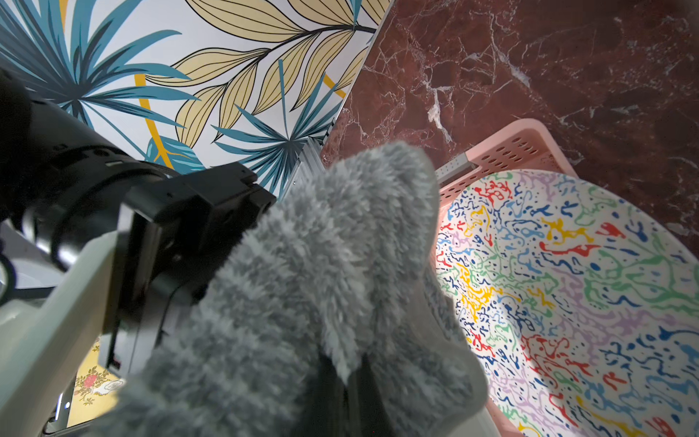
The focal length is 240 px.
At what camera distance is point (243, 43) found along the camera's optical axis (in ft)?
1.570

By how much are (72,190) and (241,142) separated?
0.563m

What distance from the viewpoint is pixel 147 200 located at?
8.5 centimetres

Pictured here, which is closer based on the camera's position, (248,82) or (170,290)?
(170,290)

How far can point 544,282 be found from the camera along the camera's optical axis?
222 millimetres

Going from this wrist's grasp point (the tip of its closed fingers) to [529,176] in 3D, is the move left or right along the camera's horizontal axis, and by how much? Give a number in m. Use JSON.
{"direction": "right", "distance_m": 0.163}

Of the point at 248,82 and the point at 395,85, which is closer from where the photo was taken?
the point at 395,85

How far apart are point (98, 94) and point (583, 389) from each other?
767 millimetres

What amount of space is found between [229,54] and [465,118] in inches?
17.76

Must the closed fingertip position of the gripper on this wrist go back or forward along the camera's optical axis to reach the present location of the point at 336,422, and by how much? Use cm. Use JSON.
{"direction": "back", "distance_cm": 3.3}

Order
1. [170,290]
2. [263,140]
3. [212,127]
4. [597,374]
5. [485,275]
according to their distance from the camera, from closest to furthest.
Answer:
[170,290]
[597,374]
[485,275]
[212,127]
[263,140]

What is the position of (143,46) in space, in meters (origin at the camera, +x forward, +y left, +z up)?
(0.422, 0.345, 0.270)

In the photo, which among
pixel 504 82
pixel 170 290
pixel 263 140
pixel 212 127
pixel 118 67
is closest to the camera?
pixel 170 290

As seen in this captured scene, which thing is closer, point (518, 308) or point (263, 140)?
point (518, 308)

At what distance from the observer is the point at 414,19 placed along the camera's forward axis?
1.376 ft

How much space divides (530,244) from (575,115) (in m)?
0.141

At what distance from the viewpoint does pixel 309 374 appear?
7.3cm

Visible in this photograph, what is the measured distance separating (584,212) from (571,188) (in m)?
0.019

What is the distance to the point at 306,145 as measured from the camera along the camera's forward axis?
2.303ft

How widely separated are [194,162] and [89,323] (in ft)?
2.025

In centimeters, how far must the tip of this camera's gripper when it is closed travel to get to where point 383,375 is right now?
1.8

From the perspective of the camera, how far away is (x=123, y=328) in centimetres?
10.5

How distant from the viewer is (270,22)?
1.541ft

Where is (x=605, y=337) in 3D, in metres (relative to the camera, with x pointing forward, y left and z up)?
(0.184, -0.197, -0.086)

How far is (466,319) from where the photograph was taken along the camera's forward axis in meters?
0.323

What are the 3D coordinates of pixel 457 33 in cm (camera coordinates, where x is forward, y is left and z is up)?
(35.9, -16.7, 24.8)

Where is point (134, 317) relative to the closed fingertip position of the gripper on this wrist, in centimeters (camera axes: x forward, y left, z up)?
(0.6, 8.7, 1.1)
